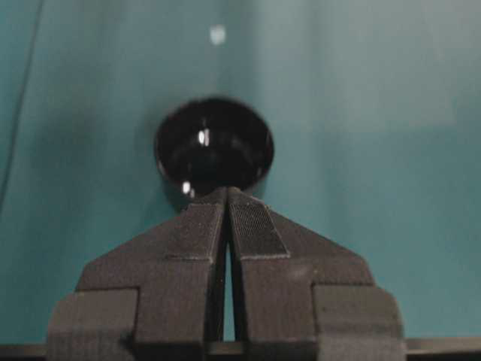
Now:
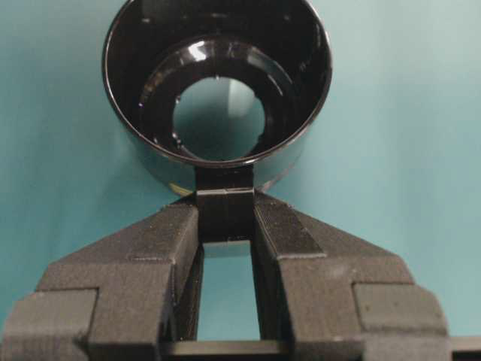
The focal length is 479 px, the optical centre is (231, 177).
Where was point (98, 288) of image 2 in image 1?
on the gripper
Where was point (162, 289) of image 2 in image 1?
on the gripper
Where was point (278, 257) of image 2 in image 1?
on the gripper
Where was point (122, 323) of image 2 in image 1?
on the gripper
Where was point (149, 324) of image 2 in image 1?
on the gripper
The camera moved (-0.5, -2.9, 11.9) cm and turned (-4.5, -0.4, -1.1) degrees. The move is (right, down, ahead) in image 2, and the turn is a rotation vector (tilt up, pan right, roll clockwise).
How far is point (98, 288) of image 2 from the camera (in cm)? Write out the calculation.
Match in image 1: it moves with the camera, so can't triangulate
Depth by eye ≈ 8.9 cm
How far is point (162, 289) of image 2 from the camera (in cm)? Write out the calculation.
Match in image 1: it moves with the camera, so can't triangulate
Depth by eye ≈ 8.8 cm
